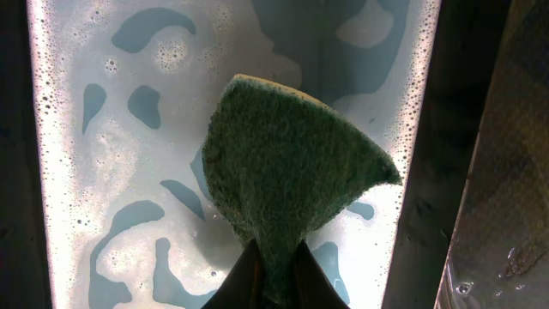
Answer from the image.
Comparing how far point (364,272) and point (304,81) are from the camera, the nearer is point (304,81).
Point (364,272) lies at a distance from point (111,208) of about 133 mm.
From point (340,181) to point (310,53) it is 64 mm.
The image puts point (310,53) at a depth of 121 mm.
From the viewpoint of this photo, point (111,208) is 137 mm away.
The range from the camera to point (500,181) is 138 mm.
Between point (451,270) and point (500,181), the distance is 53 mm.
